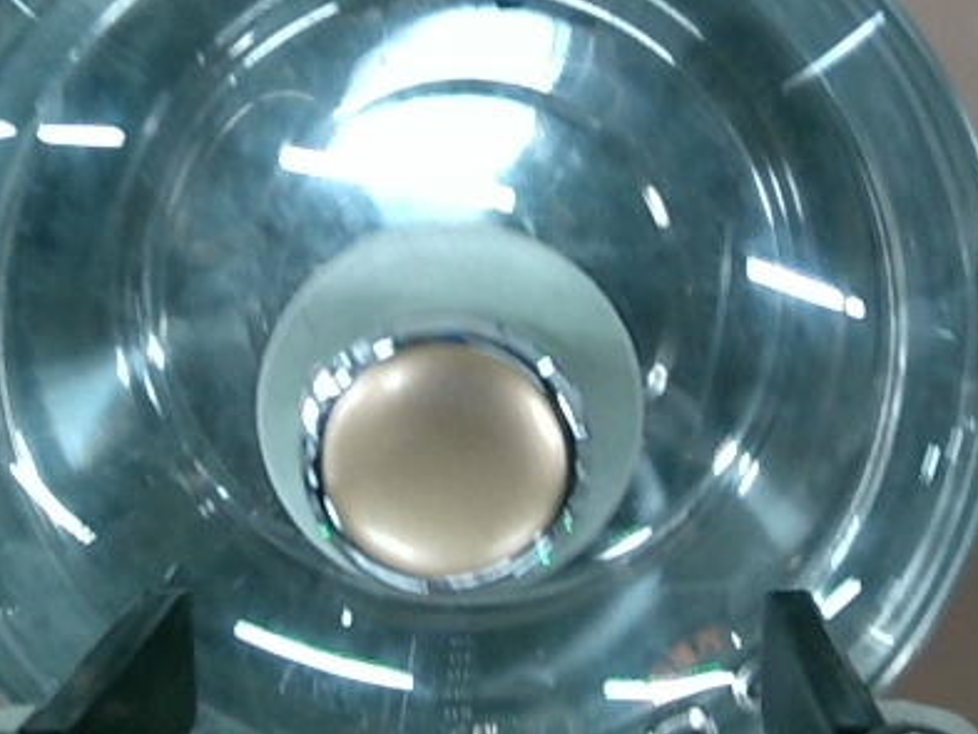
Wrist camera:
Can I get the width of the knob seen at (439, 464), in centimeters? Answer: 3.8 centimetres.
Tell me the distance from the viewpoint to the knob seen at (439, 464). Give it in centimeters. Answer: 14.9 centimetres.
